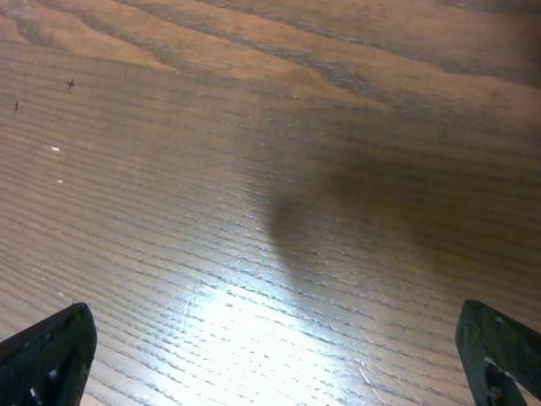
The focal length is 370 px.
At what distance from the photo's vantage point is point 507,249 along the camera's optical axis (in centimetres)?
13.7

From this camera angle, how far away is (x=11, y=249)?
19.8 cm

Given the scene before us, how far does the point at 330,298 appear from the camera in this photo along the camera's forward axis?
15.3 cm

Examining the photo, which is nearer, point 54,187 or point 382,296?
point 382,296

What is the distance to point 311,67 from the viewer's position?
0.160 m

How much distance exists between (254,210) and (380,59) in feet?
0.274

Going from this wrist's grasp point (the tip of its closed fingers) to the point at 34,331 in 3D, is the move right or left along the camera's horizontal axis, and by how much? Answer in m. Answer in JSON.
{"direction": "left", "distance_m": 0.049}

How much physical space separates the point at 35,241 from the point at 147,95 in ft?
0.326

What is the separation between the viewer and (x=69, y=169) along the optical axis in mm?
191

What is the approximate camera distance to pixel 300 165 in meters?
0.159

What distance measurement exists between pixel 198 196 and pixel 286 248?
0.157 ft

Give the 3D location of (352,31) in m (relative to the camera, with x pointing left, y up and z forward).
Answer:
(-0.035, 0.074, 0.156)

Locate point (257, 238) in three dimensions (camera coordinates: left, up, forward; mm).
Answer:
(6, -16, 162)

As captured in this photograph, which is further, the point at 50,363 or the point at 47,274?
the point at 47,274

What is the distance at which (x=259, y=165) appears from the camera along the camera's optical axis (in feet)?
0.537

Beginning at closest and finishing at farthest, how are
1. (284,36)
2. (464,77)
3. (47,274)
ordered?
(464,77), (284,36), (47,274)

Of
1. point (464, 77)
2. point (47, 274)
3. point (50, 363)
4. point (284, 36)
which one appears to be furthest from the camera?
point (47, 274)

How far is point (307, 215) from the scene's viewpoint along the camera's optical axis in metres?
0.157

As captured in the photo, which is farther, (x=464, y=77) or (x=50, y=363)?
(x=464, y=77)

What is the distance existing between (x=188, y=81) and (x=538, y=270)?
0.545ft

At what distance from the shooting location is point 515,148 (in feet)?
0.452

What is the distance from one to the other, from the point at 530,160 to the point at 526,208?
1.8 centimetres

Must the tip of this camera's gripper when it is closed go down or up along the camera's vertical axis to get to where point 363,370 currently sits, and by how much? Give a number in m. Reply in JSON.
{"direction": "down", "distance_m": 0.033}

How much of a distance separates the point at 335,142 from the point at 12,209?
0.177m

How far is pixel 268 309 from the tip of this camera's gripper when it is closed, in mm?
65

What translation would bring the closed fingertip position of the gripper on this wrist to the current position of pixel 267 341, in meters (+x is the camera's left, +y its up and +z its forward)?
(0.001, -0.025, 0.063)

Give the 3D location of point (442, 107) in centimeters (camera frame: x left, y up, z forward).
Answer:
(-6.9, 3.8, 14.5)
